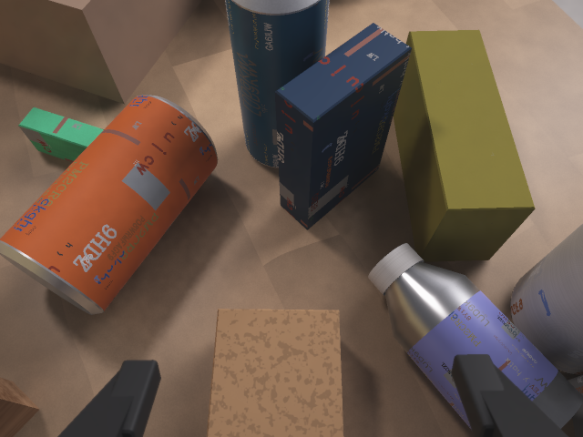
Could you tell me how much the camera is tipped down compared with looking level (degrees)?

62

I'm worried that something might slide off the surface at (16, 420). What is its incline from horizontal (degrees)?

90

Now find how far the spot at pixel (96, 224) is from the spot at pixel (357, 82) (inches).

5.9

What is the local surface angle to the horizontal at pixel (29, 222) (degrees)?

20

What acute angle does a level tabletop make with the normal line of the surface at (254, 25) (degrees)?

0

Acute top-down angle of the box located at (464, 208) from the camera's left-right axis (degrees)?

88

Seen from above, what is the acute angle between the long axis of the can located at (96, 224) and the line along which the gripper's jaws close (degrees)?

60

